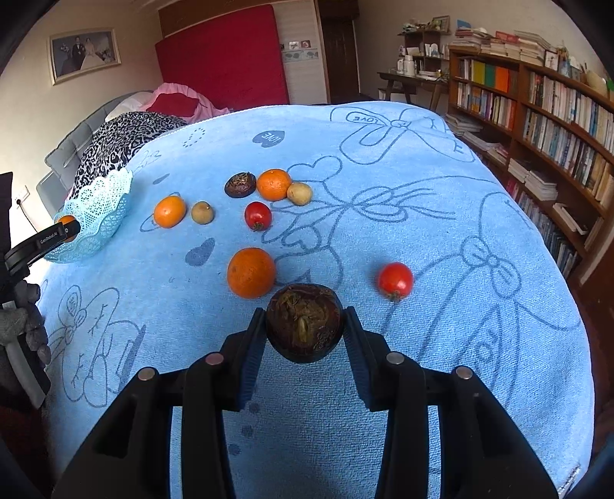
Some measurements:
In the actual world, the surface at [360, 56] is how far from the surface at [236, 167]?
218 inches
The surface at [332, 361] is how far from the surface at [180, 293]?
6 inches
Which is nearer to the camera, would you say: the surface at [332, 361] or the surface at [459, 184]?
the surface at [332, 361]
From the camera's point of view, is the surface at [236, 167] or the surface at [180, 293] farther away?
the surface at [236, 167]
In this picture, how far from the camera is the surface at [141, 124]?
42 inches
